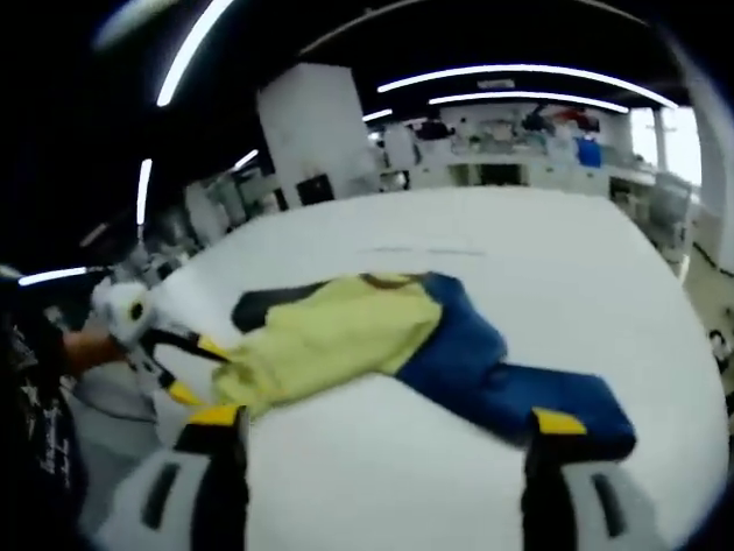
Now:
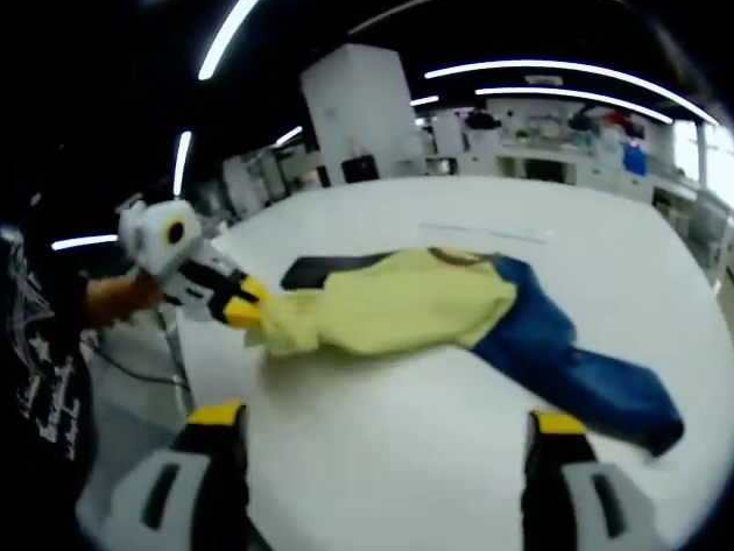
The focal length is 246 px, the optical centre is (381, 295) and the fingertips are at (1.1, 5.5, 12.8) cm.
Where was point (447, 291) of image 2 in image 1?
[376, 317]
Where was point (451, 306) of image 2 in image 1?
[378, 333]
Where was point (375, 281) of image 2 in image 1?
[311, 312]
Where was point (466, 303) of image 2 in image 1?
[390, 329]
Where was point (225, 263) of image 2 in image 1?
[180, 328]
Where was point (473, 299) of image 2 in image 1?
[396, 325]
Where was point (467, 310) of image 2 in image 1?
[390, 336]
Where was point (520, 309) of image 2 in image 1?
[443, 330]
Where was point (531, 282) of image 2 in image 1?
[458, 299]
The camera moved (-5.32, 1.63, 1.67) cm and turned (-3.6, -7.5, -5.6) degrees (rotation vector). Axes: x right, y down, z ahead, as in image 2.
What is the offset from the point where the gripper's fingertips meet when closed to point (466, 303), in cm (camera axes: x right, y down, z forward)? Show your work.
Same point in image 1: (390, 329)
Lens distortion: too large to triangulate
Depth ≈ 28.8 cm
Right of the camera ≈ 10.4 cm
Down from the camera ≈ 0.9 cm
Offset = (right, down, depth) - fingertips = (10.4, 0.9, 28.8) - (1.1, 5.5, 12.8) = (9.3, -4.6, 16.0) cm
Is that point where the fingertips would close? no
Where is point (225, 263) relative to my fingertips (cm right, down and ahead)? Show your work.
Same point in image 1: (180, 328)
Lens distortion: too large to triangulate
Depth ≈ 22.9 cm
Right of the camera ≈ -17.1 cm
Down from the camera ≈ -3.5 cm
Offset = (right, down, depth) - fingertips = (-17.1, -3.5, 22.9) - (1.1, 5.5, 12.8) = (-18.2, -9.0, 10.1) cm
Is that point where the fingertips would close? no
